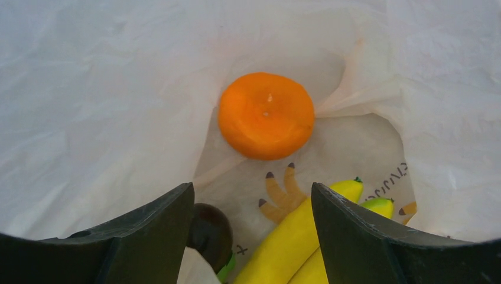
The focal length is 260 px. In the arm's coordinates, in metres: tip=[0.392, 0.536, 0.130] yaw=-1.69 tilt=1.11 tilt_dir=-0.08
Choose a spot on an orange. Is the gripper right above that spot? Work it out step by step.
Orange: at (266, 123)
Going straight down, the gripper lands at: (260, 204)
Error right in the image ≈ 0.007 m
Error up in the image ≈ 0.073 m
Image right, in the arm's axes = (cos(yaw), sin(yaw)) = (cos(-1.69), sin(-1.69)) = (-0.119, -0.993)
Image up, in the arm's axes = (-sin(yaw), cos(yaw)) = (0.993, -0.119)
Move = error right × image right + error up × image up = 0.007 × (-0.119, -0.993) + 0.073 × (0.993, -0.119) = (0.072, -0.016) m
Target = tip + move = (0.392, 0.536) + (0.072, -0.016) = (0.464, 0.520) m
Distance to move = √(0.072² + (-0.016)²) = 0.074 m
Lined up (within 0.02 m)? 0.074 ≥ 0.02, so no
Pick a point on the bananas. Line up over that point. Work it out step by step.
Bananas: at (295, 242)
Going straight down, the gripper lands at: (260, 204)
Error right in the image ≈ 0.029 m
Error up in the image ≈ -0.033 m
Image right, in the arm's axes = (cos(yaw), sin(yaw)) = (cos(-1.69), sin(-1.69)) = (-0.119, -0.993)
Image up, in the arm's axes = (-sin(yaw), cos(yaw)) = (0.993, -0.119)
Move = error right × image right + error up × image up = 0.029 × (-0.119, -0.993) + (-0.033) × (0.993, -0.119) = (-0.036, -0.025) m
Target = tip + move = (0.392, 0.536) + (-0.036, -0.025) = (0.356, 0.511) m
Distance to move = √((-0.036)² + (-0.025)²) = 0.044 m
Already lined up (within 0.02 m)? 0.044 ≥ 0.02, so no
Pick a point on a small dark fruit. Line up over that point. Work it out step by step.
Small dark fruit: at (211, 234)
Going straight down, the gripper lands at: (260, 204)
Error right in the image ≈ -0.035 m
Error up in the image ≈ -0.025 m
Image right, in the arm's axes = (cos(yaw), sin(yaw)) = (cos(-1.69), sin(-1.69)) = (-0.119, -0.993)
Image up, in the arm's axes = (-sin(yaw), cos(yaw)) = (0.993, -0.119)
Move = error right × image right + error up × image up = -0.035 × (-0.119, -0.993) + (-0.025) × (0.993, -0.119) = (-0.021, 0.038) m
Target = tip + move = (0.392, 0.536) + (-0.021, 0.038) = (0.371, 0.574) m
Distance to move = √((-0.021)² + 0.038²) = 0.043 m
Already lined up (within 0.02 m)? 0.043 ≥ 0.02, so no
